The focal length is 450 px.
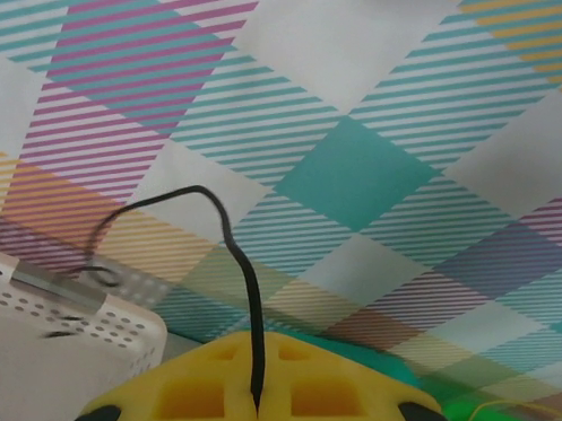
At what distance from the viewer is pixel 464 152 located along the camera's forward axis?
1.017 ft

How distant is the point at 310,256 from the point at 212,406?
1.101ft

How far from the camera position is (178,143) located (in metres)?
0.31

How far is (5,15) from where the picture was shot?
239mm

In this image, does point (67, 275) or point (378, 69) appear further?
point (67, 275)

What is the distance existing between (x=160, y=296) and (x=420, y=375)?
35.3cm

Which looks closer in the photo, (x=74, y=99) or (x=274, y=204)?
(x=74, y=99)

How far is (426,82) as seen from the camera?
269 millimetres

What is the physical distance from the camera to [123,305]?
40.2cm

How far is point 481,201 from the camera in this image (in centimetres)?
34.6

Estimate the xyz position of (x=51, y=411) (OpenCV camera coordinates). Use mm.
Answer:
(-205, 180, 389)

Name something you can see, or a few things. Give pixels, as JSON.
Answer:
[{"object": "black cable", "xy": [241, 255]}]

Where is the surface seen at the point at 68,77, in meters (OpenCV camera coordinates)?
(-0.135, -0.085, 0.270)

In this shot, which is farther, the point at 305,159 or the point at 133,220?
the point at 133,220

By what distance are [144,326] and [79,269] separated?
0.09m

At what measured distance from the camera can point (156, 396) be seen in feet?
0.22

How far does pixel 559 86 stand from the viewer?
10.59 inches

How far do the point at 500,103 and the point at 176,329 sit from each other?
0.41 m
